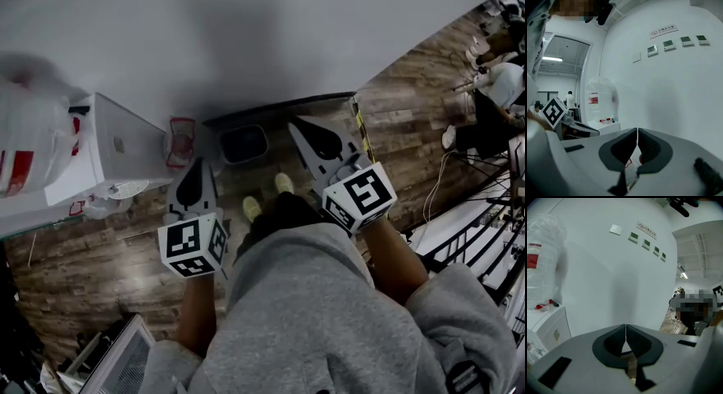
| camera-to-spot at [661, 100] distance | 34.3 cm. |
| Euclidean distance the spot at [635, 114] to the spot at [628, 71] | 41.1 cm. |
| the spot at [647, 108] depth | 41.9 cm. |
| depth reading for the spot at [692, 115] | 19.9 cm. |
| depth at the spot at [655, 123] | 36.6 cm. |
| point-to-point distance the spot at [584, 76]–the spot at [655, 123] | 137.4 cm. |
